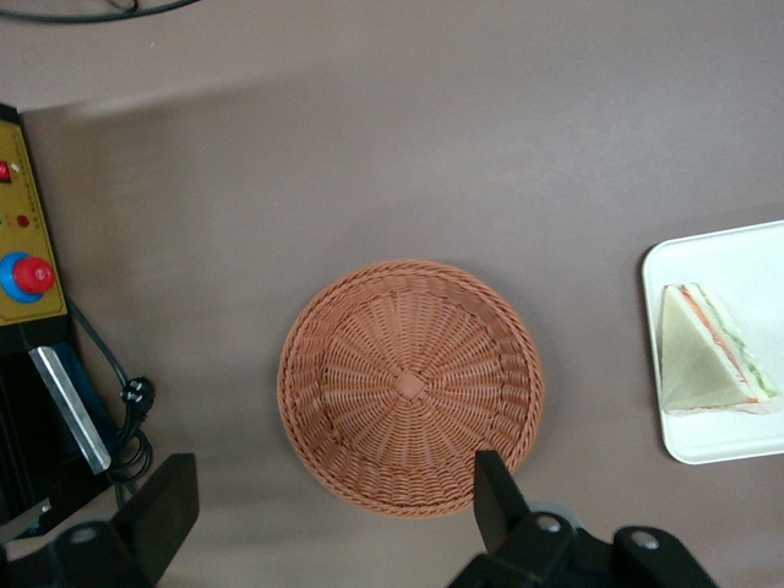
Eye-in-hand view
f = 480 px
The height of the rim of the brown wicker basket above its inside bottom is 4.5 cm.
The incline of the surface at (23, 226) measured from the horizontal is 89°.
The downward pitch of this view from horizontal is 83°.
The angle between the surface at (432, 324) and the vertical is 87°.
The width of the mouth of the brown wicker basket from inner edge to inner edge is 27.5 cm.
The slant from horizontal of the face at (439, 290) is 53°.
